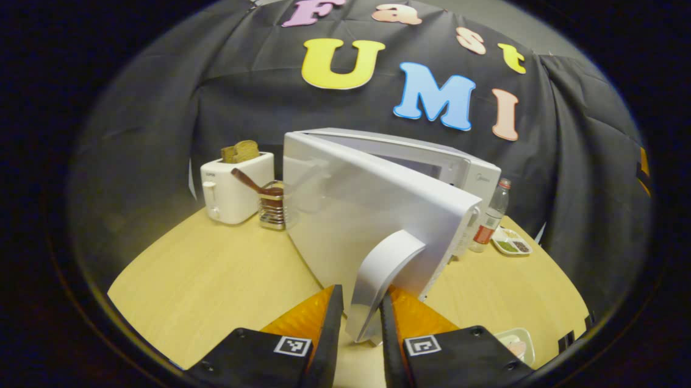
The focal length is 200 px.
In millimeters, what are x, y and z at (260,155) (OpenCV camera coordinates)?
(-292, -150, 613)

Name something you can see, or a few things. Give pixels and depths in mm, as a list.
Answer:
- bottle [491, 214]: 395 mm
- microwave [397, 192]: 129 mm
- curved door handle [381, 278]: 108 mm
- toaster [233, 186]: 442 mm
- small dish [511, 242]: 459 mm
- wooden table [214, 283]: 278 mm

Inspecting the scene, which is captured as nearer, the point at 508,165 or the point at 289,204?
the point at 289,204

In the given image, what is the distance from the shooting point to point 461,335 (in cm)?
5.3

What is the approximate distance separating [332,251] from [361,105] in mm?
718

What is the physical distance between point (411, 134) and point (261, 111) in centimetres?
66.3

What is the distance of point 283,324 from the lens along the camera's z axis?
80mm

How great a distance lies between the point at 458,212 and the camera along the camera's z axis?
0.092 metres

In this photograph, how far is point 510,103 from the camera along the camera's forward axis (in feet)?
2.047

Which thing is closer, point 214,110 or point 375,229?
point 375,229

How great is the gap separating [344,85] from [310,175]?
0.655 m

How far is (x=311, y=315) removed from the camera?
92 millimetres

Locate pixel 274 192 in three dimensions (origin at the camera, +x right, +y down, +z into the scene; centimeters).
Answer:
(-18.0, -0.5, 47.2)

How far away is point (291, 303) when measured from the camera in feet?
0.904

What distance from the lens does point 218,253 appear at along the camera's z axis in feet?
1.187

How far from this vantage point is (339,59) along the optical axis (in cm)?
65.8

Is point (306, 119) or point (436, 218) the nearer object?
point (436, 218)

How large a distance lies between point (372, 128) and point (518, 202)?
905 millimetres
